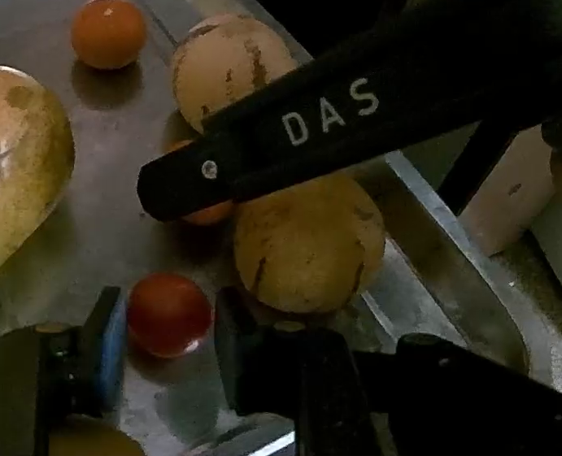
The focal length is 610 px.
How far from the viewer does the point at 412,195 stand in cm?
22.4

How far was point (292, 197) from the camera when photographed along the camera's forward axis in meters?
0.181

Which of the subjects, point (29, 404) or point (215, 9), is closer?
point (29, 404)

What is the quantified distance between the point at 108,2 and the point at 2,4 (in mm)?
69

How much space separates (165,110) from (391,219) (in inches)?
3.99

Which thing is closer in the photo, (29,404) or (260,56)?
(29,404)

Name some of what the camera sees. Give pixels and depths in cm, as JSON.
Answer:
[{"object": "small red tomato", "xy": [169, 314], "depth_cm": 16.6}]

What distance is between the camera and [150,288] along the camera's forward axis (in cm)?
16.8

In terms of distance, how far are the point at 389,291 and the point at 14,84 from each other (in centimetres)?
14.4

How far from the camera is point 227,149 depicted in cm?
11.2

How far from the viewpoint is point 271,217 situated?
18.0 centimetres

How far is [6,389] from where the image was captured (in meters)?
0.078

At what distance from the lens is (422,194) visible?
225 millimetres

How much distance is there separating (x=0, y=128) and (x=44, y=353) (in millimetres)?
88

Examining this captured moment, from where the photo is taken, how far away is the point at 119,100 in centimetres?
23.9

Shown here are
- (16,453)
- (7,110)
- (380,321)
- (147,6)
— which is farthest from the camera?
(147,6)

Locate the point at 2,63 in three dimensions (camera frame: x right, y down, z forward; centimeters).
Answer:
(-12.0, -7.1, 23.5)

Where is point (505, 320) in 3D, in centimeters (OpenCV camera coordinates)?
(7.9, 3.4, 20.1)
